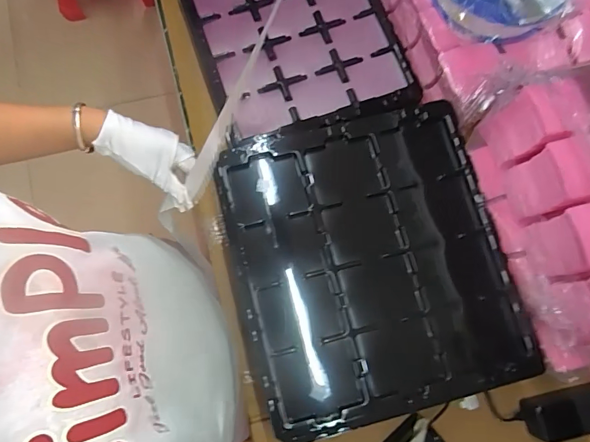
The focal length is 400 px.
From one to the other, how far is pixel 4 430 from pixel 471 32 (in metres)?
0.69

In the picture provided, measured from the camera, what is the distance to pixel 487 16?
579mm

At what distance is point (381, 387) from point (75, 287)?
1.230 feet

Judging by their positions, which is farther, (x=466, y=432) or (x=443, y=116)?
(x=466, y=432)

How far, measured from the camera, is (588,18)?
0.63 metres

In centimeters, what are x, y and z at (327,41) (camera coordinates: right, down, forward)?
(5.5, -31.2, 69.8)

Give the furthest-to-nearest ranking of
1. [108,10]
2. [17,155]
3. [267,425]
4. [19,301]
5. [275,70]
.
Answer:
[108,10] > [275,70] > [267,425] > [17,155] > [19,301]

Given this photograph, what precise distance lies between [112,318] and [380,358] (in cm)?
34.0

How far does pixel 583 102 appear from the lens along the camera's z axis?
0.48 metres

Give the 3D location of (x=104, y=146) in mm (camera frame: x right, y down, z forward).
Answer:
(-219, -85, 456)

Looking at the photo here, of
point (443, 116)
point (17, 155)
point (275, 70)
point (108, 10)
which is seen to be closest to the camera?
point (17, 155)

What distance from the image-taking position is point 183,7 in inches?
28.19

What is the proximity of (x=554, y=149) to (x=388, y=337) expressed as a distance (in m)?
0.30

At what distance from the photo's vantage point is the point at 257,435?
60.4 cm

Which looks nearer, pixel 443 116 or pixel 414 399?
pixel 414 399

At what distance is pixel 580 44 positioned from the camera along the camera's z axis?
2.053 feet

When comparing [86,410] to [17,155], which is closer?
[86,410]

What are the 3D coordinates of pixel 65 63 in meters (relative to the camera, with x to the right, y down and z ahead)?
(-1.074, -0.736, 1.851)

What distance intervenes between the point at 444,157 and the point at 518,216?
0.13 m

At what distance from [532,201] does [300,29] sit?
1.537ft

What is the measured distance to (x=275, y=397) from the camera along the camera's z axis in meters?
0.47

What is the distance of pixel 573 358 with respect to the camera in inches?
20.59

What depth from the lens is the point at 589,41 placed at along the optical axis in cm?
63.0
